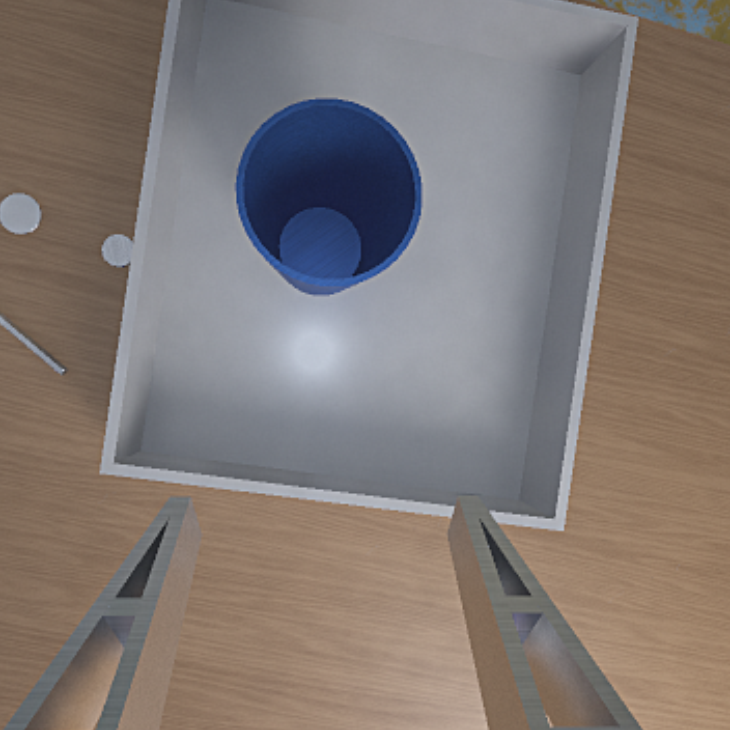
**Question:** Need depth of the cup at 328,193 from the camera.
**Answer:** ~25.6cm

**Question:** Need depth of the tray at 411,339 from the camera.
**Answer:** ~28.0cm

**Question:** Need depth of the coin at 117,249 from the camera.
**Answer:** ~25.6cm

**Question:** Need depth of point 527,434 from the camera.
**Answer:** ~29.0cm

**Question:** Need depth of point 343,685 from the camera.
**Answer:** ~26.9cm

